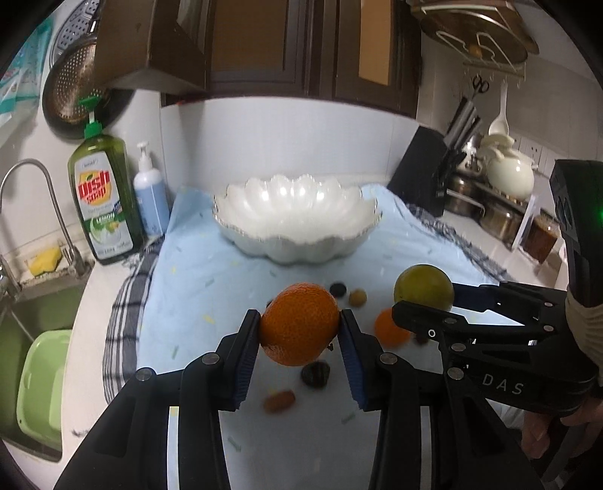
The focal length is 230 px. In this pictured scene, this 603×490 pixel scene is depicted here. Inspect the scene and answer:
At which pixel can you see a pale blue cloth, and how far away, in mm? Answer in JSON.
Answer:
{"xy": [196, 287], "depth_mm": 291}

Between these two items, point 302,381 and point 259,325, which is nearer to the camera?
point 259,325

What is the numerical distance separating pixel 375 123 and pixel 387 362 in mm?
634

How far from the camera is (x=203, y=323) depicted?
0.244 m

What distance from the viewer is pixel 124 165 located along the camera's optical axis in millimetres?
282

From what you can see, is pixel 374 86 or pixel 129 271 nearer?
pixel 129 271

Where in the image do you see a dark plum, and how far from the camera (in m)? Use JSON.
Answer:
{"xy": [316, 373], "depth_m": 0.189}

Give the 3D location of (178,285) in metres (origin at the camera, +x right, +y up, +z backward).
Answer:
(-0.166, -0.040, -0.289)

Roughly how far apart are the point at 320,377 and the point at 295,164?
1.513ft

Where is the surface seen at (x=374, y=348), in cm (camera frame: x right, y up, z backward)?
(3.0, -3.6, -8.2)

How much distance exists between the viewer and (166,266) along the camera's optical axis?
0.318 m

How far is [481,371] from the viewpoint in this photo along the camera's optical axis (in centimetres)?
6.4

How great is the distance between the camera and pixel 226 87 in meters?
0.452

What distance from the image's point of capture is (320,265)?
0.347 m

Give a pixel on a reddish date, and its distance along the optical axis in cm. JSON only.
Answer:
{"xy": [279, 401], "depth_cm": 17.1}

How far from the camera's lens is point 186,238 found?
39.4 centimetres

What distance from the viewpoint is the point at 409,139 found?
607mm

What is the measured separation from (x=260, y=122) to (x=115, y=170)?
0.302m

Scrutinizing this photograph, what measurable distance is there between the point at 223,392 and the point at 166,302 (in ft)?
0.809

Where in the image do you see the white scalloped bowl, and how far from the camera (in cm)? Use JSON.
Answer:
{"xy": [296, 218], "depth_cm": 46.0}

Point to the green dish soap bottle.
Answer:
[102, 199]

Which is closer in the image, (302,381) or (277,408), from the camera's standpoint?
(277,408)
